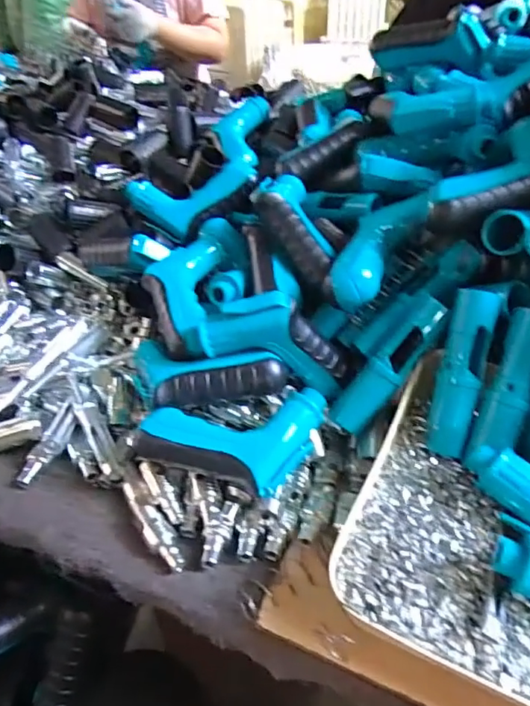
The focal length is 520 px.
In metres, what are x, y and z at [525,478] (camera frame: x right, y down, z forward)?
(0.164, 0.078, 0.327)

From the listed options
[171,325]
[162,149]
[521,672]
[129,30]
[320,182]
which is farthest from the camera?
[129,30]

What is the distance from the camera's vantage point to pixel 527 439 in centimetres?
36.7

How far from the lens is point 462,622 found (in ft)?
0.966

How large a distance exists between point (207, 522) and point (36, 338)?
12.04 inches

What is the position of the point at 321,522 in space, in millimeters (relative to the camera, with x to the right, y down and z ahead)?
(42, 125, 385)

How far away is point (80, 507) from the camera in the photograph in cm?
42.3

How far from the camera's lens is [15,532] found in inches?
16.39

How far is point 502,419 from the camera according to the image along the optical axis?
364mm

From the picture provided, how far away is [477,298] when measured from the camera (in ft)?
1.214

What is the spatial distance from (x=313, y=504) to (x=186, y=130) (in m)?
0.543

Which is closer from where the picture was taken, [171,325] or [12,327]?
[171,325]

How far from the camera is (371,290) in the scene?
410mm

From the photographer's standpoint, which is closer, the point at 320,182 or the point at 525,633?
the point at 525,633

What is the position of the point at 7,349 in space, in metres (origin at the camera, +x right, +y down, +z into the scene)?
(-0.266, -0.003, 0.541)

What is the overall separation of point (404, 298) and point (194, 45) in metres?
1.413

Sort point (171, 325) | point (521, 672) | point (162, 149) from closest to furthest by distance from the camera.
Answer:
point (521, 672), point (171, 325), point (162, 149)

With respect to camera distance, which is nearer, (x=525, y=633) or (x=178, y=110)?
(x=525, y=633)

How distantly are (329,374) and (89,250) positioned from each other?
1.016 ft

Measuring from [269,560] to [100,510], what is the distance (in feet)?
0.483

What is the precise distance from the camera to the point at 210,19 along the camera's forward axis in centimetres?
155.2

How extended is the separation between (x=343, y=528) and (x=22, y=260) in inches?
17.82

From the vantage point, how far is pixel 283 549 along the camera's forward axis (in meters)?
0.382
